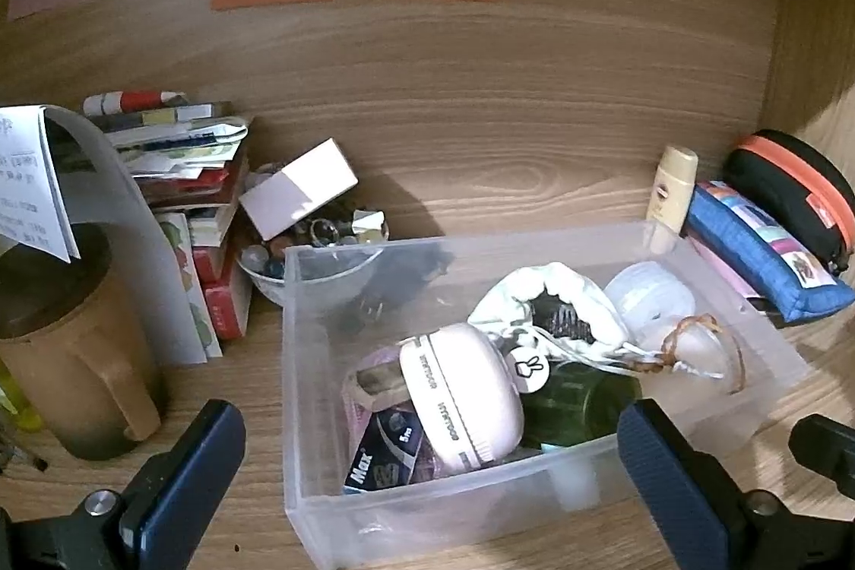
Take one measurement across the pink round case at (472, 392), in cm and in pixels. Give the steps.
Real span: about 3.8 cm
Edges: (417, 415), (510, 377)
Span in pixels = sqrt((510 - 417)^2 + (415 - 377)^2) = 100 px
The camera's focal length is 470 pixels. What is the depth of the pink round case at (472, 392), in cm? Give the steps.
Depth = focal length * real span / span in pixels = 470 * 3.8 / 100 = 17.9 cm
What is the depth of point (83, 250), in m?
0.19
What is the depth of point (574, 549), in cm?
19.0
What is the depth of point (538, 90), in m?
0.35
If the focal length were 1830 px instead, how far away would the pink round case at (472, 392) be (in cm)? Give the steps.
Depth = focal length * real span / span in pixels = 1830 * 3.8 / 100 = 69.5 cm
